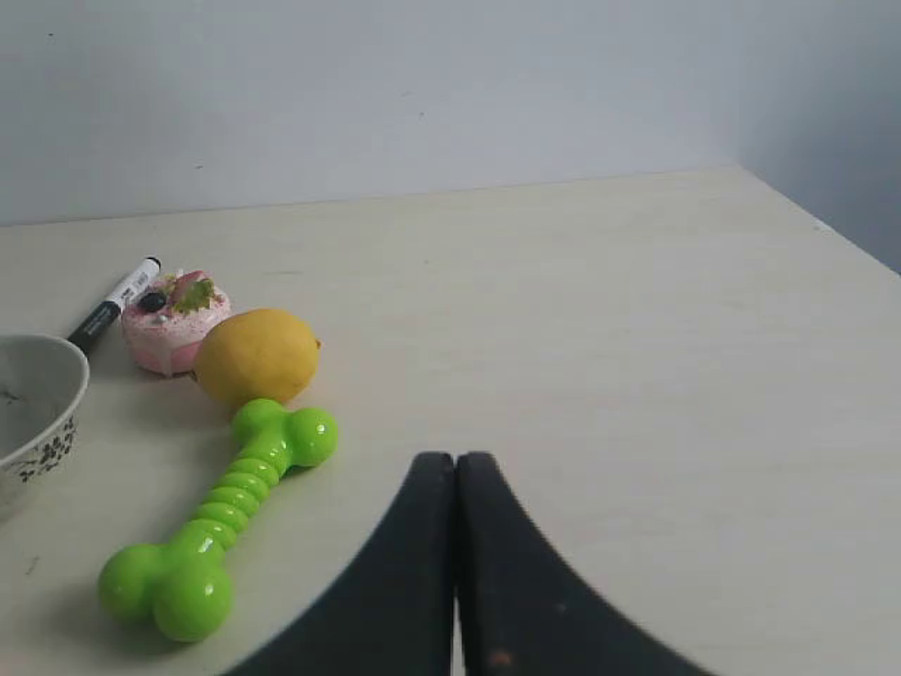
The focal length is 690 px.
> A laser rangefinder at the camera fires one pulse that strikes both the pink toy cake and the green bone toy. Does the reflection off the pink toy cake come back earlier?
No
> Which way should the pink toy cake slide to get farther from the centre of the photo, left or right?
Left
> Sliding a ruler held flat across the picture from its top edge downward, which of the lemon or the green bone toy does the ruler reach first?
The lemon
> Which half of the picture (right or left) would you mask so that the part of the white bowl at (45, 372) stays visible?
Right
